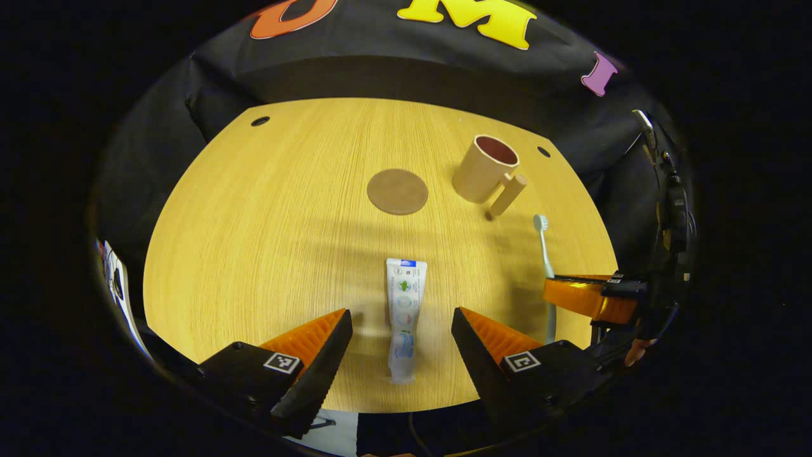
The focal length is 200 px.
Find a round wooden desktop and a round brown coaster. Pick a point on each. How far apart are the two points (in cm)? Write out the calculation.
Round wooden desktop: at (254, 254), depth ≈ 21.2 cm
Round brown coaster: at (398, 192), depth ≈ 29.2 cm
Offset in the image plane ≈ 21.4 cm
Depth offset = 29.2 − 21.2 = 8.0 cm
Distance = √(offset in the image plane² + depth offset²) = √(21.4² + 8.0²) = 22.8 cm
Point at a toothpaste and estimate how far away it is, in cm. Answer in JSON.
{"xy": [405, 317], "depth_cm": 19.7}
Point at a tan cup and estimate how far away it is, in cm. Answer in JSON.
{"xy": [484, 169], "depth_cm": 25.0}
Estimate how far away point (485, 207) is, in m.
0.312
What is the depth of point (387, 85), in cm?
42.5
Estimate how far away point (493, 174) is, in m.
0.251
